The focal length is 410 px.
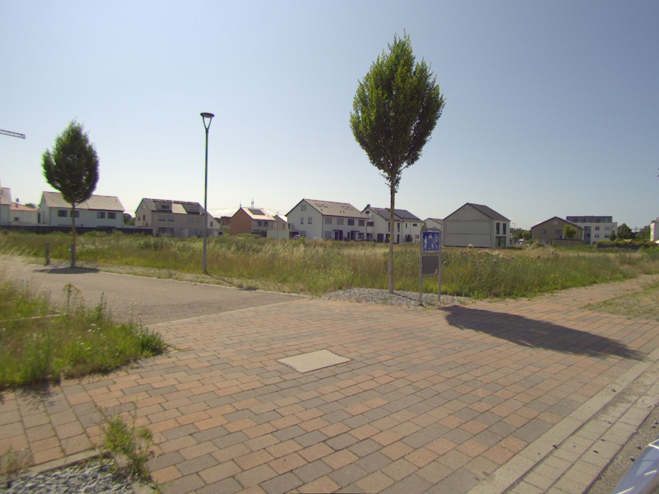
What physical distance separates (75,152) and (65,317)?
14.3 meters

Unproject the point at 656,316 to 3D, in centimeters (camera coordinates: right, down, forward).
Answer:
(658, 135, 818)

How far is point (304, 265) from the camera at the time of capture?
14.0m

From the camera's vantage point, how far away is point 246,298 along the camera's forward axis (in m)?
8.89

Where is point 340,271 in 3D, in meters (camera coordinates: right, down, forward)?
(0.35, 0.73, 12.55)

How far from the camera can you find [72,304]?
654 cm

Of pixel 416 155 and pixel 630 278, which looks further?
pixel 630 278

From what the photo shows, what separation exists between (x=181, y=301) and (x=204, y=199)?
7.18 m

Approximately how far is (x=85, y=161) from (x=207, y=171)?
6.70m

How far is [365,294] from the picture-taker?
31.7 feet

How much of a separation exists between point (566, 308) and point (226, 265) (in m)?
10.7

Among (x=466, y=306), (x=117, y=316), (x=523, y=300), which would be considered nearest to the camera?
(x=117, y=316)

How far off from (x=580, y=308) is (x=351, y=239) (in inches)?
2606

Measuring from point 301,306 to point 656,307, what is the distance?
793cm

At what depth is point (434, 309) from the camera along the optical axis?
802 cm

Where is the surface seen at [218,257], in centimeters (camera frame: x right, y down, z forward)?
(-425, 37, 1576)

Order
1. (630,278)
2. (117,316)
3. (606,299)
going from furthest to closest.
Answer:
(630,278) → (606,299) → (117,316)

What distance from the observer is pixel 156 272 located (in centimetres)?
1418

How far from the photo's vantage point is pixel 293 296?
966 cm

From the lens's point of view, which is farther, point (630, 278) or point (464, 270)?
point (630, 278)

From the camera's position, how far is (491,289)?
33.5ft

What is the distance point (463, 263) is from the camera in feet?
37.0

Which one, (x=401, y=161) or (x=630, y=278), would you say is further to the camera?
(x=630, y=278)
